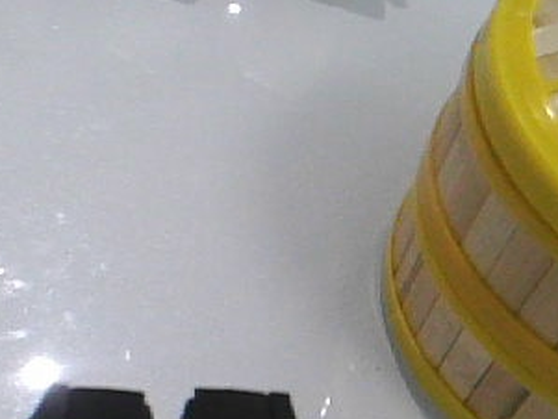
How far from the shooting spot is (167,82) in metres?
0.525

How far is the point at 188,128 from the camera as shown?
19.82 inches

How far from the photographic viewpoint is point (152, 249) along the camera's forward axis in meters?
0.443

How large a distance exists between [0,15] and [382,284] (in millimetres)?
279

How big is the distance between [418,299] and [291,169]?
0.120 metres

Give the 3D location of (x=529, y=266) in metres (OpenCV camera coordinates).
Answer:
(0.088, 0.020, 0.337)

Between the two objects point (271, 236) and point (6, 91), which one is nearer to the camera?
point (271, 236)

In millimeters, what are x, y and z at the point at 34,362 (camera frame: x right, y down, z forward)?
(-107, 67, 389)

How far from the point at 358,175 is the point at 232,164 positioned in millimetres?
69

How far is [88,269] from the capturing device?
16.82 inches

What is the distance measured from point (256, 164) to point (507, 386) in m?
0.185

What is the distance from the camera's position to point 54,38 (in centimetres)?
53.4

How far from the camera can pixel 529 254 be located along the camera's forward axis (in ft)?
1.100

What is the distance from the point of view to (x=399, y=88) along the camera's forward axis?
21.88 inches

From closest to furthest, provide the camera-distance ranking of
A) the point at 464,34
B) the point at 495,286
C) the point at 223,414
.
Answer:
the point at 223,414, the point at 495,286, the point at 464,34

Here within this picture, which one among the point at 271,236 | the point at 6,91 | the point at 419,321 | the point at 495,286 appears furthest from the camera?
the point at 6,91

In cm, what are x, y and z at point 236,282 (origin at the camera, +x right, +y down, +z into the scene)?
(-2.0, 3.5, 43.9)

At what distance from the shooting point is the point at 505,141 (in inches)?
13.07

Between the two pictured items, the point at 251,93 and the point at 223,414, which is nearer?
the point at 223,414

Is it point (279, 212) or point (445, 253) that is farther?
point (279, 212)

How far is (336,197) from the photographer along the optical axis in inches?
19.21

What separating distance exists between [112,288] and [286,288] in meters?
0.084

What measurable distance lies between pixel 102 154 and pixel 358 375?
178mm
